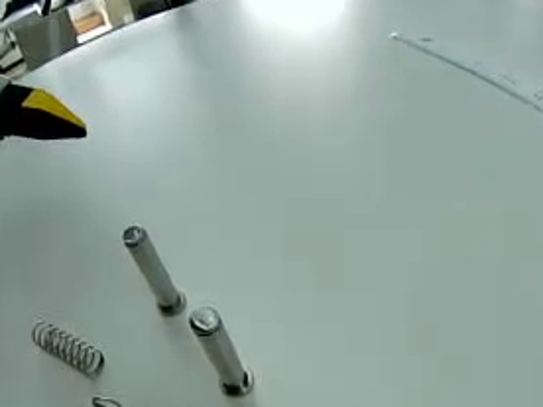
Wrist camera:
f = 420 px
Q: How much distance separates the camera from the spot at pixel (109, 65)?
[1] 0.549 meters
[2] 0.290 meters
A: 1
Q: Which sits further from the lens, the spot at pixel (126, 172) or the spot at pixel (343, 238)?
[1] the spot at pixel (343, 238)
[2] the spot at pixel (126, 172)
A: 2
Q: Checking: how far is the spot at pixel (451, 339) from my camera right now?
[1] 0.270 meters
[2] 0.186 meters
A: 2
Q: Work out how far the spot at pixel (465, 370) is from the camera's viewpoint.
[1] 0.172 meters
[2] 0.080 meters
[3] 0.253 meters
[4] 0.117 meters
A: 1
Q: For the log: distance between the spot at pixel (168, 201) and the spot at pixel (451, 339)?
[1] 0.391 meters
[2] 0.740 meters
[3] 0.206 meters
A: 3
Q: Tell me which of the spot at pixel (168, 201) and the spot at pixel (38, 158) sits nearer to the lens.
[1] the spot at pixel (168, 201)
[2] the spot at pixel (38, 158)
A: 1
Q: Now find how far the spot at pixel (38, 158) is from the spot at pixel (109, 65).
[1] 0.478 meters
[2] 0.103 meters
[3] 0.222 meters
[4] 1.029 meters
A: 3
